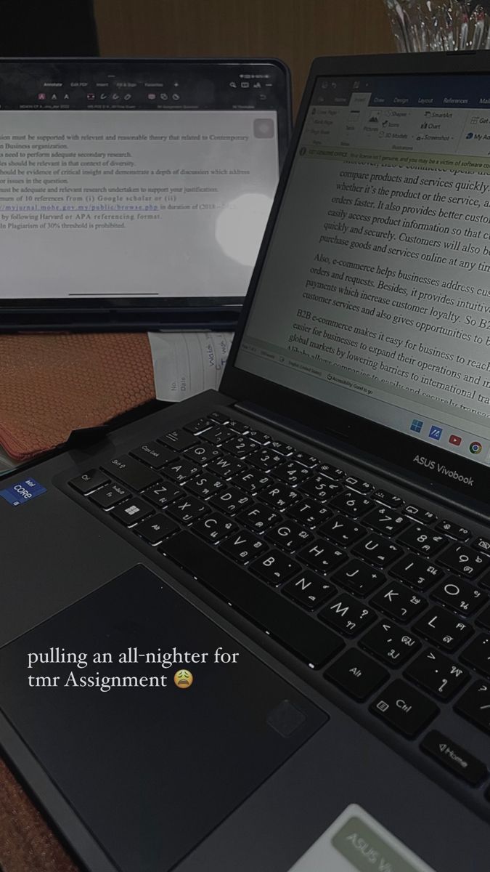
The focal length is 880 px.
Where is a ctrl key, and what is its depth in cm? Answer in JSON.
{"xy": [403, 708], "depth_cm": 33.2}
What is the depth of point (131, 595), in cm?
38.9
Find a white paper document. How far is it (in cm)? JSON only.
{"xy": [187, 362], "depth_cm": 58.2}
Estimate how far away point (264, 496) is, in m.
0.436
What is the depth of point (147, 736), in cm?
32.9
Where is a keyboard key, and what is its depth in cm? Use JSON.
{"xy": [255, 599], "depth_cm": 38.1}
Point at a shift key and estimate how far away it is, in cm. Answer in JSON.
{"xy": [131, 472], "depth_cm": 46.2}
